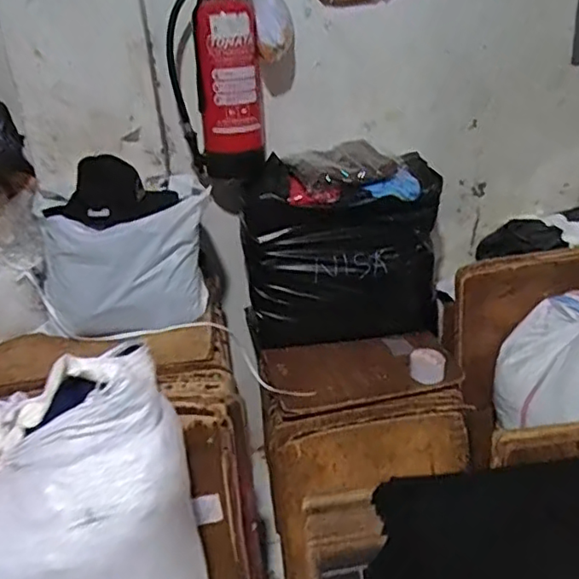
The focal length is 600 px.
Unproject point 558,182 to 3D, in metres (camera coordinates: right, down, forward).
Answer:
(0.880, -0.351, 1.967)

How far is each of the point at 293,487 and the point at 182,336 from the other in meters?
0.437

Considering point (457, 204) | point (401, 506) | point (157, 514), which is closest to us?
point (157, 514)

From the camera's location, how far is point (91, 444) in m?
0.824

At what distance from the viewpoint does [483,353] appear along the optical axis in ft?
5.173

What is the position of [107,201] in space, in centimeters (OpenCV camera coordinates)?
(-39.1, -18.9, 128.9)

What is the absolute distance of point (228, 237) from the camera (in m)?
1.754

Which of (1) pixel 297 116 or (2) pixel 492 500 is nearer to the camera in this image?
(2) pixel 492 500

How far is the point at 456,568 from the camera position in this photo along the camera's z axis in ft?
3.793

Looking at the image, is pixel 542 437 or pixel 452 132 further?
pixel 452 132

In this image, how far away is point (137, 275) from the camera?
1301mm

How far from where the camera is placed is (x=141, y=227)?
4.205 ft

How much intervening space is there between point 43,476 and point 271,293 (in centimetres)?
87.9

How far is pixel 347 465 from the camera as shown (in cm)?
144.0

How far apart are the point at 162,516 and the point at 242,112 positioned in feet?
3.447

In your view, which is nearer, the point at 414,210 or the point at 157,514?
the point at 157,514

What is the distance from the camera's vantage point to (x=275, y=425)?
141.2 cm

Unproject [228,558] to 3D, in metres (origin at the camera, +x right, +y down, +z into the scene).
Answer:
(-0.120, 0.523, 1.196)

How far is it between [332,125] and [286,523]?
1072mm

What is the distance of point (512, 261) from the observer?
153.8 centimetres

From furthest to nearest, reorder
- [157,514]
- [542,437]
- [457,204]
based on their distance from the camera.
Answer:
[457,204] → [542,437] → [157,514]

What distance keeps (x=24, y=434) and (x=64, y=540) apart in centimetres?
17.7

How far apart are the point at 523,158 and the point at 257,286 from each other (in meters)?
0.969
